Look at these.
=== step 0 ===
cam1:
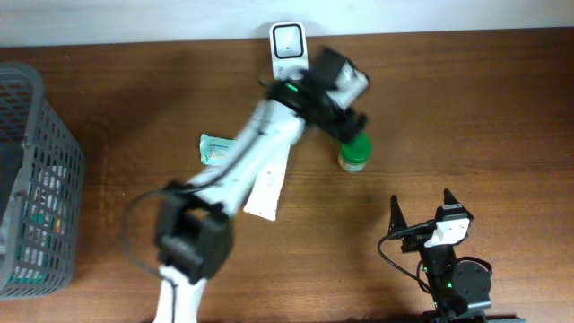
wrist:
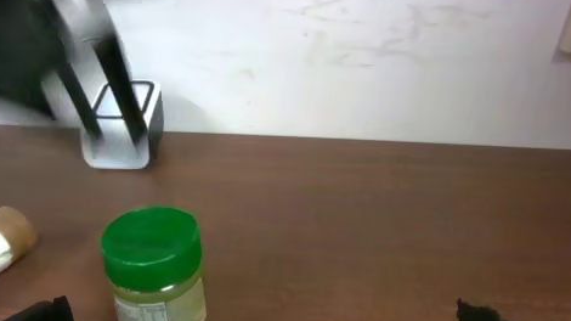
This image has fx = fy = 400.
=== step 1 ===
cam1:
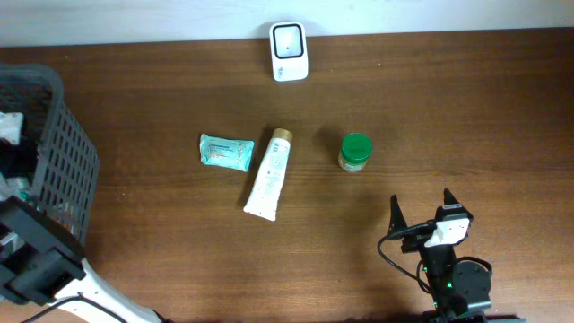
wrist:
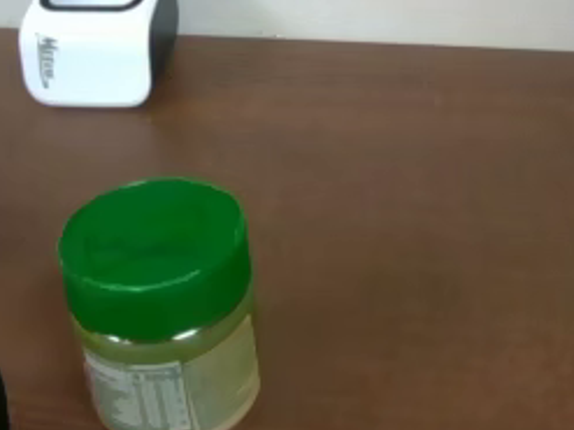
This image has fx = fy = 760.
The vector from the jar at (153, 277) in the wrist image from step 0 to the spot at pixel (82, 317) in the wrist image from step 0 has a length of 4 inches.
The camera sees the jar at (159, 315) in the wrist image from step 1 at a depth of 10 inches.
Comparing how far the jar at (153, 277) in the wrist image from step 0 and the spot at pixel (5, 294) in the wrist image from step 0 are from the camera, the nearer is the jar at (153, 277) in the wrist image from step 0.
